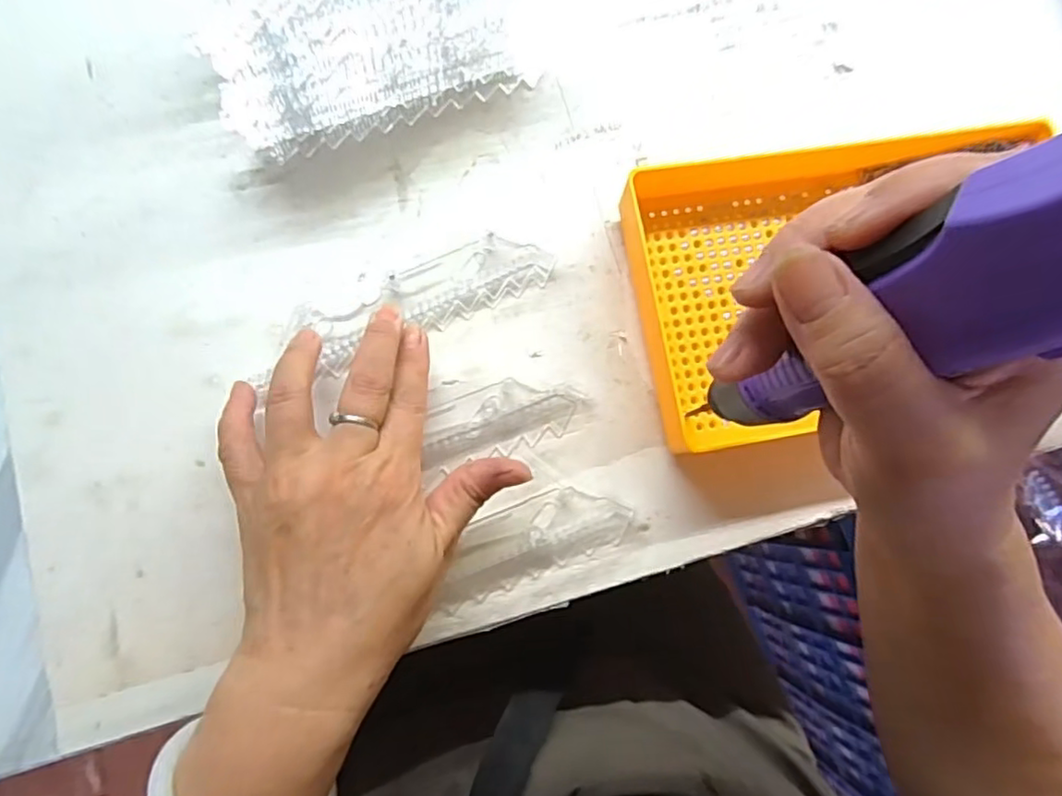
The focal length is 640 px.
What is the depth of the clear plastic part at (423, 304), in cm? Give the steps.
Opposite edges: (317, 363), (553, 256)
Physical span ≈ 13.5 cm
Apparent span = √((553 - 317)² + (363 - 256)²) = 259 px
Distance = focal length × physical span / apparent span = 640 × 13.5 / 259 = 33.4 cm
